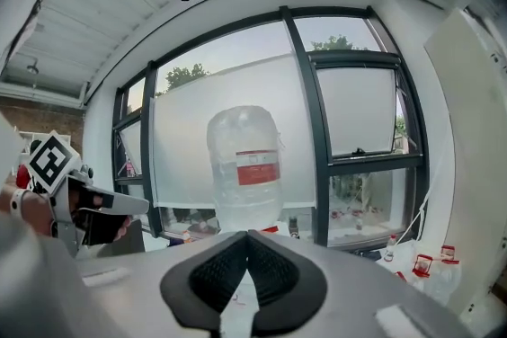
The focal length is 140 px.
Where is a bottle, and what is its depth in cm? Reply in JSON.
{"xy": [242, 134], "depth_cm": 37.8}
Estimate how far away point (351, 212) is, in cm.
86.1
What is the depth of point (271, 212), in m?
0.419
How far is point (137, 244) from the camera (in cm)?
82.6
